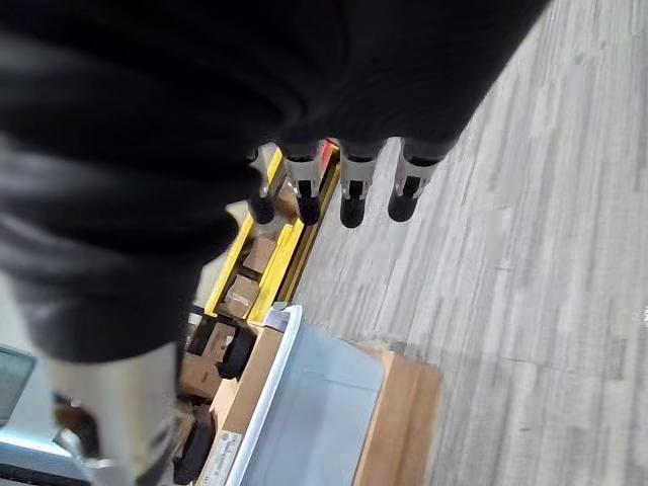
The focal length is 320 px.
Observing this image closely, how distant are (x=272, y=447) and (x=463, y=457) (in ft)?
1.305

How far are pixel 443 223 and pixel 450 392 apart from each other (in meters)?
0.516

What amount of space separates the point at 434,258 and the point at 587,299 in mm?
437

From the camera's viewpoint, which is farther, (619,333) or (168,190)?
(619,333)

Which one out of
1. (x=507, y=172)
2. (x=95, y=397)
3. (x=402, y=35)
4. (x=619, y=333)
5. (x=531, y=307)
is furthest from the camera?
(x=507, y=172)

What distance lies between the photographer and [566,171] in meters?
0.725

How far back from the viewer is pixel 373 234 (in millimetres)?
1430

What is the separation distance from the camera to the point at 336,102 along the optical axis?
0.259ft

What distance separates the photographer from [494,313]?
29.12 inches

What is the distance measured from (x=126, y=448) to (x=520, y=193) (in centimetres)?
94.2

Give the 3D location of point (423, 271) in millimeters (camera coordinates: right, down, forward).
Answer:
(366, 39, 1017)

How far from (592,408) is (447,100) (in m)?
0.660

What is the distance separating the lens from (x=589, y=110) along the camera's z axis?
0.733 meters

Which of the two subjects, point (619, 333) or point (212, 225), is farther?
point (619, 333)

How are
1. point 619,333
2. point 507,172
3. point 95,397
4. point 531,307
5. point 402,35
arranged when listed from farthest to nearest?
point 507,172 → point 531,307 → point 619,333 → point 95,397 → point 402,35

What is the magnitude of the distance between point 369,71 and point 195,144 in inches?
1.61

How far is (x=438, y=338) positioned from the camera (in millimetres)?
855

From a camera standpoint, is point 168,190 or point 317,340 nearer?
point 168,190

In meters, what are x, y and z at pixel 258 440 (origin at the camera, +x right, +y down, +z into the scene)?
(-0.102, 0.372, 0.660)

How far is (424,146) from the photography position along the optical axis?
4.16 inches

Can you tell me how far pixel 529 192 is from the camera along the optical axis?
0.792 metres

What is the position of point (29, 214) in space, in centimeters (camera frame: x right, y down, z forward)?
(-5.3, -0.9, 6.1)

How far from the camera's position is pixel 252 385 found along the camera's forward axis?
0.706m
